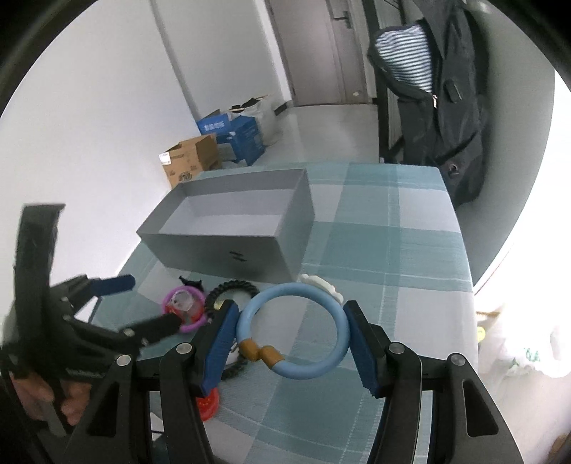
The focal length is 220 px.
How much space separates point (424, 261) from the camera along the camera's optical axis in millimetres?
175

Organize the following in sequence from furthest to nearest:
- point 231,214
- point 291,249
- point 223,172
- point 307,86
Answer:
point 307,86 > point 223,172 > point 231,214 > point 291,249

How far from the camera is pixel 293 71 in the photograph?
5.933ft

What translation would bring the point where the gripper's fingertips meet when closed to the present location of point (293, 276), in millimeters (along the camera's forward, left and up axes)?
(59, 0, 11)

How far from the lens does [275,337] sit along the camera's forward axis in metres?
0.17

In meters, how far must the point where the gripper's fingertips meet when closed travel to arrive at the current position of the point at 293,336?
0.05

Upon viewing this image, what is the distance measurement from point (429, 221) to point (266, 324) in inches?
7.69

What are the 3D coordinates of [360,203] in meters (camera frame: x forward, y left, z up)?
(0.246, -0.081, 0.051)

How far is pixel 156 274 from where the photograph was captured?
24.4 cm

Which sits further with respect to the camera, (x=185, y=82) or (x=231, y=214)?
(x=185, y=82)

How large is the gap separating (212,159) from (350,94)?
1.78 meters

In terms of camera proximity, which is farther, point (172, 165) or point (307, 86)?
point (307, 86)

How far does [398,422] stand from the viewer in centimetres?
3.9

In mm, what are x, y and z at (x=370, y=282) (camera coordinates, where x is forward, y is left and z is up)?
(178, -68, -30)

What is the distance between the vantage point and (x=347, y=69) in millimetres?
1614

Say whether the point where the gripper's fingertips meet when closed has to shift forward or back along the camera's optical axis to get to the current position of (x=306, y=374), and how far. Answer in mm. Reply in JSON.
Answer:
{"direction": "back", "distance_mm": 42}

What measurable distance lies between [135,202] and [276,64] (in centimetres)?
202.6

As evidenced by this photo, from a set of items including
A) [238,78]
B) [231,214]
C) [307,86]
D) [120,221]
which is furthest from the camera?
[307,86]

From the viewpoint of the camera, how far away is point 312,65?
5.572 ft

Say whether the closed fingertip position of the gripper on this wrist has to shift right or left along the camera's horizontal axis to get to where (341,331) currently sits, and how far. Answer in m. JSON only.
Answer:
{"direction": "right", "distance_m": 0.022}

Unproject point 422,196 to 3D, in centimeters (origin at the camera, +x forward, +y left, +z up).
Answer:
(23.0, -16.0, 6.2)

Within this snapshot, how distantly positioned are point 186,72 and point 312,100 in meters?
1.52

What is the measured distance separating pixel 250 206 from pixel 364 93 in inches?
90.20

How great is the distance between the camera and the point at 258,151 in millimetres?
1333

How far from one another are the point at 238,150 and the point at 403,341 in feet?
4.25

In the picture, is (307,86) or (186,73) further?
(307,86)

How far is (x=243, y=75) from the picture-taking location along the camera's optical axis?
4.573 ft
